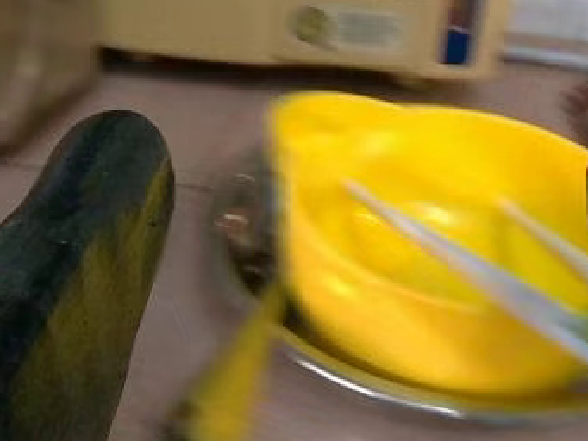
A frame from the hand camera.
[request] Depth to the metal dish at 354,372, please.
[reply] about 0.176 metres
[request] How far from the camera would you say the surface at 280,302 is?
[reply] about 0.192 metres
[request] Distance from camera to the surface at 497,247 minus distance to the surface at 511,416: what is it?
[reply] about 0.069 metres
[request] What depth would a depth sensor at the camera report for the surface at 526,99?
[reply] about 0.394 metres
[request] Is it the surface at 338,102 or the surface at 104,295 that's closer to the camera?
[reply] the surface at 104,295
